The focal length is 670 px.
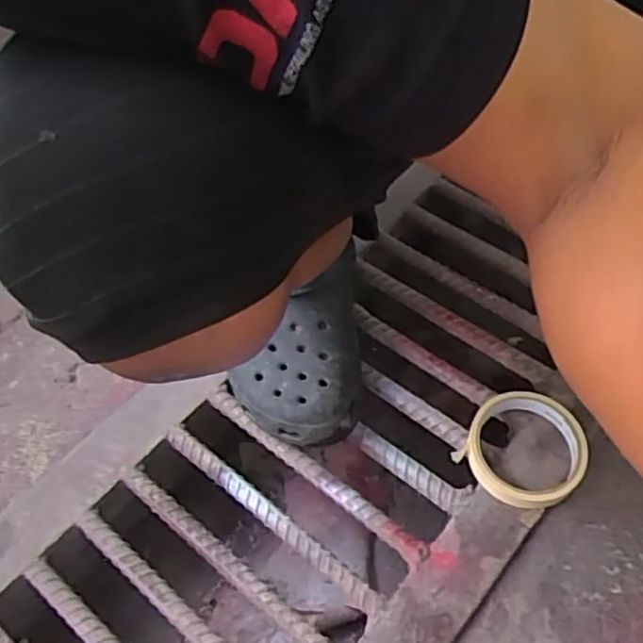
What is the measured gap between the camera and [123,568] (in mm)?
509

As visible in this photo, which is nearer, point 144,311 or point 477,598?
point 144,311

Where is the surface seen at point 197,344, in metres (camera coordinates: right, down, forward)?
(-0.042, 0.008, 0.226)

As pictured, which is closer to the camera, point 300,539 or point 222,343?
point 222,343

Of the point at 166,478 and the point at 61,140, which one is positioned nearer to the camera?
the point at 61,140

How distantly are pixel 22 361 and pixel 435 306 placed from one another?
1.273ft

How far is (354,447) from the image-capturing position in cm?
69.3

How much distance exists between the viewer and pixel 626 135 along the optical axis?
0.201 meters

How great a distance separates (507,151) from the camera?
0.656 ft

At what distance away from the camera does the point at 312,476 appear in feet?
1.775

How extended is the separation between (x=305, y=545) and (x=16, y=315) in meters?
0.362

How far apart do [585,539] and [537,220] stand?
374 millimetres

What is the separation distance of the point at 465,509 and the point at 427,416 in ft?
0.275

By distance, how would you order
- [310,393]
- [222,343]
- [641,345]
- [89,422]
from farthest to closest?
[89,422], [310,393], [222,343], [641,345]

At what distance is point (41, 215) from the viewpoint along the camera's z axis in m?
0.197

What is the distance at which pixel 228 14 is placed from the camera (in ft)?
0.577

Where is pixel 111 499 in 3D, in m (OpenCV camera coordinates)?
(-0.174, 0.148, 0.560)

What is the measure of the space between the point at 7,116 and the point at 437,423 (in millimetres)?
438

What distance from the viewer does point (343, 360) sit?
1.815 feet

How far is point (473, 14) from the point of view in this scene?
0.185 metres

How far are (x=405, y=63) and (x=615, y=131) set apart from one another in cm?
7.0

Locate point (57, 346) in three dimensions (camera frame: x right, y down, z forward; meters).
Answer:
(-0.246, 0.023, 0.627)

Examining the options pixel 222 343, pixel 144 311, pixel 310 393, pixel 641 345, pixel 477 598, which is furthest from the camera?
pixel 310 393
